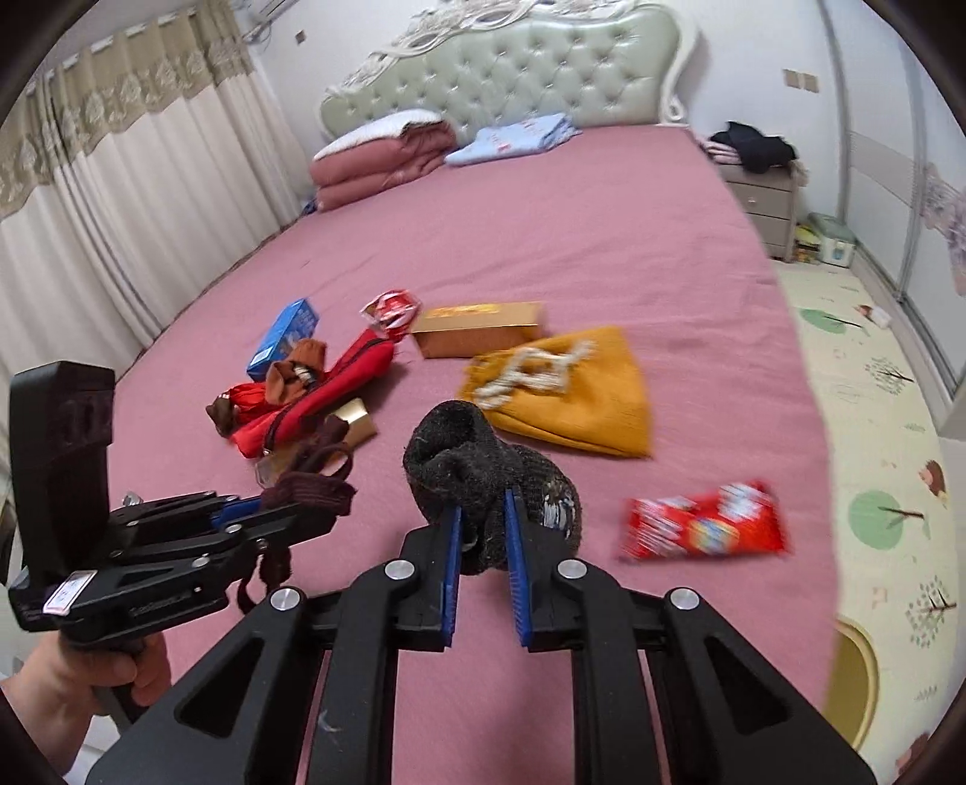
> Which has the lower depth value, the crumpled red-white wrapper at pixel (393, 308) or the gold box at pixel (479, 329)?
It's the gold box.
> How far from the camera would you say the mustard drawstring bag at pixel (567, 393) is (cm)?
Maybe 24.8 centimetres.
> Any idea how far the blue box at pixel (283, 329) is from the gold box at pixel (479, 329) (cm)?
My estimate is 30.4 centimetres.
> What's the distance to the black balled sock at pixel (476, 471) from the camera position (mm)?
Close to 109 millimetres.
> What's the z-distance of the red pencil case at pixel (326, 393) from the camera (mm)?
Approximately 300 millimetres.
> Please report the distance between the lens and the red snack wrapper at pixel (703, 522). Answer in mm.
Somewhere near 166 millimetres.
